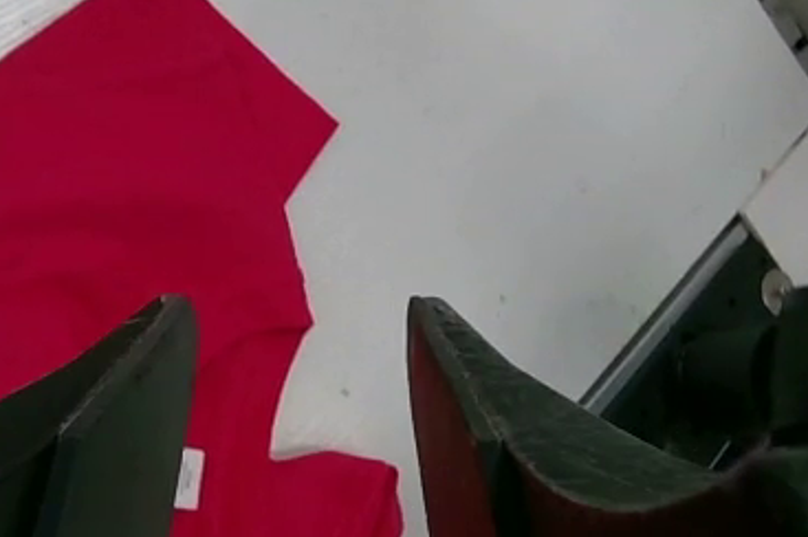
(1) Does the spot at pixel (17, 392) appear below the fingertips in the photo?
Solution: Yes.
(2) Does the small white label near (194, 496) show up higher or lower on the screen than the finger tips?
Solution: Lower.
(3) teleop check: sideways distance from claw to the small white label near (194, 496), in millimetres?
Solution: 52mm left.
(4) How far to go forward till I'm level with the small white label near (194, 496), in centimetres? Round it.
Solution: 6cm.
